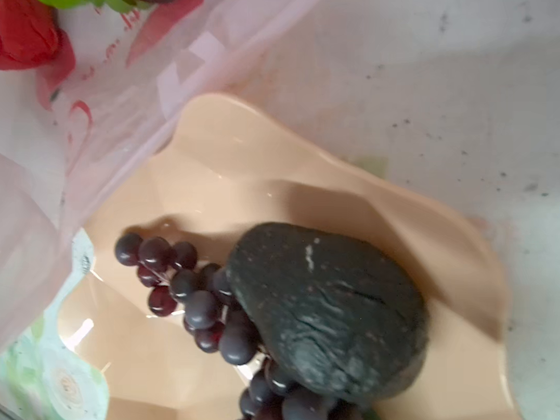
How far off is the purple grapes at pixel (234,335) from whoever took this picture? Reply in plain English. Its depth is about 0.155 m.
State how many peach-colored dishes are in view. Just one.
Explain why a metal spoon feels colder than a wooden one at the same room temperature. Metal conducts heat away from your hand faster than wood does.
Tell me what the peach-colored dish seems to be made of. Glossy plastic, it seems.
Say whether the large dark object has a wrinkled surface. Yes, its surface has visible wrinkles.
